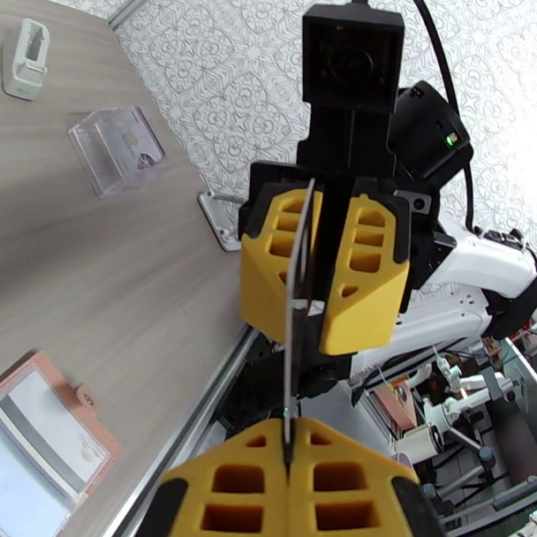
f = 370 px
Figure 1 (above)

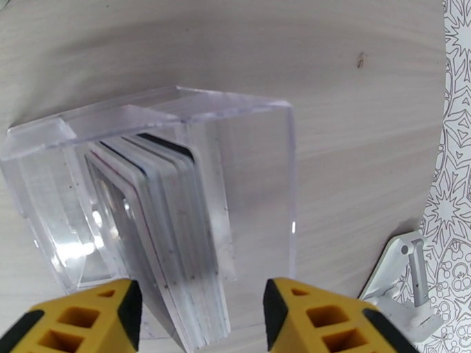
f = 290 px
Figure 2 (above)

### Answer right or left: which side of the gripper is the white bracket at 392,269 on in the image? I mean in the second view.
right

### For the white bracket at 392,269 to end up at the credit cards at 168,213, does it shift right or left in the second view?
left

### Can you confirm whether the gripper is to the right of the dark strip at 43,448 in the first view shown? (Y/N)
Y

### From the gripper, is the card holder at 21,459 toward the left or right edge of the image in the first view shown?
left

